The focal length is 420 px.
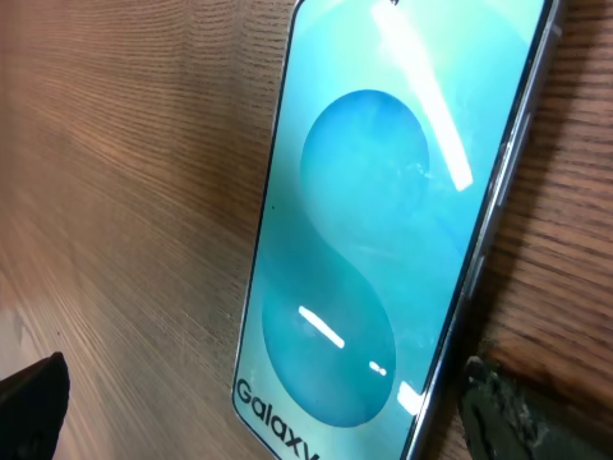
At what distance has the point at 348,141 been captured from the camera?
0.351 feet

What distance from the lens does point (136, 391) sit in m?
0.231

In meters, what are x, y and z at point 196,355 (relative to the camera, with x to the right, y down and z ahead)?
(-0.050, 0.057, 0.183)

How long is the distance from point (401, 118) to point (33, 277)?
40.2 cm

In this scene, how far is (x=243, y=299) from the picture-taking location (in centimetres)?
15.7

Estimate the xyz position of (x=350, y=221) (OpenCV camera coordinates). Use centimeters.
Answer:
(1.1, -0.2, 10.8)

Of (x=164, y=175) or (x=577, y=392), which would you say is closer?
(x=577, y=392)

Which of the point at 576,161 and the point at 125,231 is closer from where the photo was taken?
the point at 576,161

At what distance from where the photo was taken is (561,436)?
6.9cm

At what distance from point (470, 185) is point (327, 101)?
0.144 feet

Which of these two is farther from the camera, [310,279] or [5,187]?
[5,187]

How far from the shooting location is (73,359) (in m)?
0.308

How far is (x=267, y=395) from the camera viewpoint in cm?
13.8

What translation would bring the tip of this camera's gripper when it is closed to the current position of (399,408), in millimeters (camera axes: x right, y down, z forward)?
(31, 9, 9)

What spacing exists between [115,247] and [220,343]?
107mm

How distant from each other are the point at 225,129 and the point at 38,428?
0.370ft

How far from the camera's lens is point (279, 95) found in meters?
0.124

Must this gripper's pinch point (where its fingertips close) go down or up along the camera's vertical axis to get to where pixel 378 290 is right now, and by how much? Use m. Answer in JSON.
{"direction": "up", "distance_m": 0.020}

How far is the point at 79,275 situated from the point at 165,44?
0.182 metres

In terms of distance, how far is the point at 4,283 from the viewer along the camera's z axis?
47.3cm

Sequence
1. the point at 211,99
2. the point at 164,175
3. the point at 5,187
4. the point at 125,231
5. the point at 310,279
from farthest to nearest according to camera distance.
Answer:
the point at 5,187 → the point at 125,231 → the point at 164,175 → the point at 211,99 → the point at 310,279

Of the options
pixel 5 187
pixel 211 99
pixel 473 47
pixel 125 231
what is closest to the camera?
pixel 473 47

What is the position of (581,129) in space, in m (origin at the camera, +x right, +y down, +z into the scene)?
(0.053, -0.019, 0.084)

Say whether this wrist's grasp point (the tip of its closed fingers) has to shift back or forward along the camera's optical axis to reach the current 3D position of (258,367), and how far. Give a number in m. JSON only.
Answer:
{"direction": "forward", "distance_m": 0.045}

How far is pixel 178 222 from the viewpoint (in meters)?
0.185

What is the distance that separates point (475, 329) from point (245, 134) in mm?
97

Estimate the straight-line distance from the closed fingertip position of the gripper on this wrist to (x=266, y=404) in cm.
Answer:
5.0
